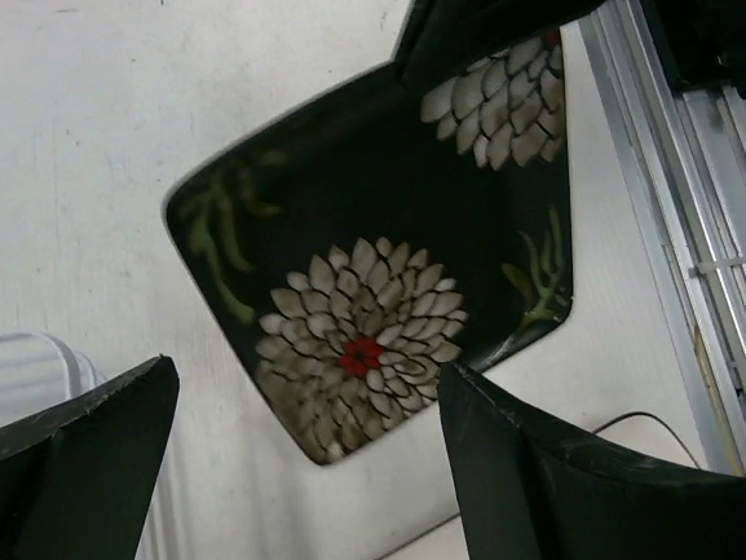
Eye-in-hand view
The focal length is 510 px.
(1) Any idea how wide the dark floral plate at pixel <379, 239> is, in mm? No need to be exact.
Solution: About 193 millimeters
